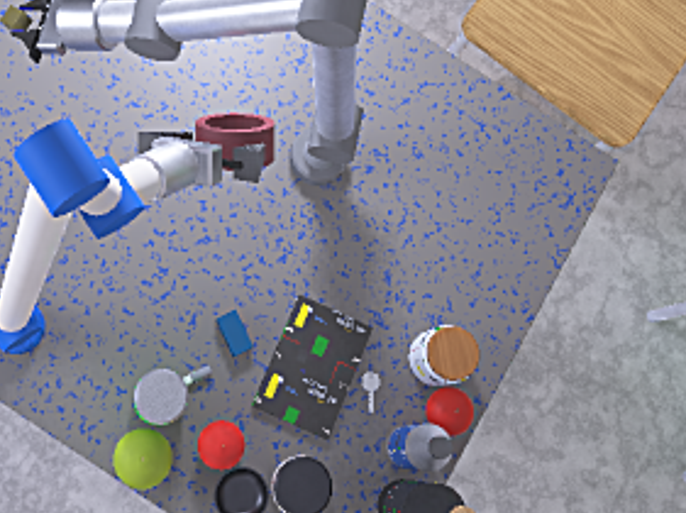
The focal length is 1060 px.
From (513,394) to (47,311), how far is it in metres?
1.352

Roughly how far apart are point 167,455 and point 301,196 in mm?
442

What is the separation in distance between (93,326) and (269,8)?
638 mm

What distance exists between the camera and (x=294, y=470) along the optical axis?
5.093 ft

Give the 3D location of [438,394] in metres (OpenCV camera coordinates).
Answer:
(0.138, 0.200, 1.600)

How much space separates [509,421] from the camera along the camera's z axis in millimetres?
2574

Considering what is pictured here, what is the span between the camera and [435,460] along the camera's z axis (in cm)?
147.2

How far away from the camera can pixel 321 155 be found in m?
1.526

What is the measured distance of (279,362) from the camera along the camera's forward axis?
159.8 centimetres

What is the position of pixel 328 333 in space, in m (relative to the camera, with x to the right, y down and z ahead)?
(-0.023, 0.114, 1.620)

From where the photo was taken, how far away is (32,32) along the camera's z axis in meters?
1.306

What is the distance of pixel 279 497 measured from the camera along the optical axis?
1.542 m

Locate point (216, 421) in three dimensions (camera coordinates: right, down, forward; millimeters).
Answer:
(-183, 234, 1541)

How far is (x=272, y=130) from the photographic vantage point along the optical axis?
50.51 inches

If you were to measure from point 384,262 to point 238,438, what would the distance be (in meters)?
0.356

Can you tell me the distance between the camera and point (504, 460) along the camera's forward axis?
8.383ft
